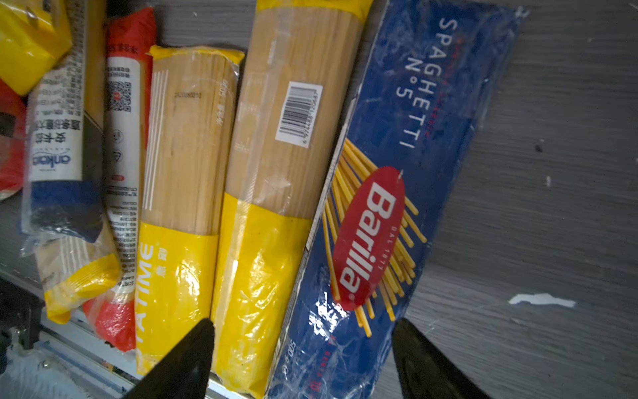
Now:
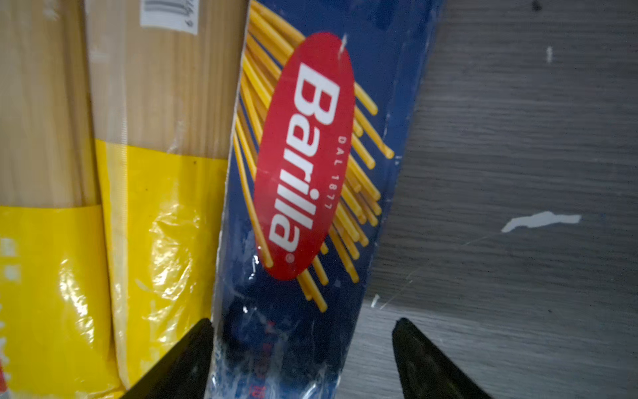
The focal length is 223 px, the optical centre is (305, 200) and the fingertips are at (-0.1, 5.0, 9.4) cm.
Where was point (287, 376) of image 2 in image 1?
[338, 378]
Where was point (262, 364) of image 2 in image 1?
[321, 366]
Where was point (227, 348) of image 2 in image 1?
[299, 349]
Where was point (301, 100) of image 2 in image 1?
[371, 202]
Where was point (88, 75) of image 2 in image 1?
[229, 154]
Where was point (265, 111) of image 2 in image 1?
[347, 204]
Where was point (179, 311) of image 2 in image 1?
[263, 317]
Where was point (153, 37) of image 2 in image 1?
[280, 146]
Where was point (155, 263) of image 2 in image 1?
[255, 282]
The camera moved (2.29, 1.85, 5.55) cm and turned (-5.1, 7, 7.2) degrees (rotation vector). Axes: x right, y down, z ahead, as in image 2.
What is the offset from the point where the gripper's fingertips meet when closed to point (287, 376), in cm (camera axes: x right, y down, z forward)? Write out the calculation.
In image 1: (338, 378)
Lens distortion: small
With the camera's turn undone = (338, 378) rotated by (5.1, -7, -7.2) degrees = (329, 342)
Disparity in x = 329 - 287 = 42 px
Pixels from centre = 329 - 305 = 24 px
Depth = (focal length × move right - pixels from centre × move ahead) / disparity = (223 × 2.29 - 24 × 5.55) / 42 = (510.67 - 133.2) / 42 = 377.47 / 42 = 9.0 cm
Right of the camera ≈ -0.7 cm
Down from the camera ≈ 6.6 cm
Offset = (right, down, depth) - fingertips = (-0.7, 6.6, 9.0) - (-0.1, 5.0, 9.4) = (-0.6, 1.6, -0.4) cm
Would the fingertips close on that exact spot? maybe
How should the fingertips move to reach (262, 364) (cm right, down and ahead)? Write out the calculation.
In image 1: (321, 366)
Lens distortion: small
With the camera's turn undone = (321, 366) rotated by (5.1, -7, -7.2) degrees = (312, 335)
Disparity in x = 312 - 262 = 50 px
Pixels from centre = 312 - 305 = 7 px
Depth = (focal length × move right - pixels from centre × move ahead) / disparity = (223 × 2.29 - 7 × 5.55) / 50 = (510.67 - 38.85) / 50 = 471.82 / 50 = 9.4 cm
Right of the camera ≈ -1.8 cm
Down from the camera ≈ 6.5 cm
Offset = (right, down, depth) - fingertips = (-1.8, 6.5, 9.4) - (-0.1, 5.0, 9.4) = (-1.7, 1.5, 0.0) cm
Would the fingertips close on that exact spot? maybe
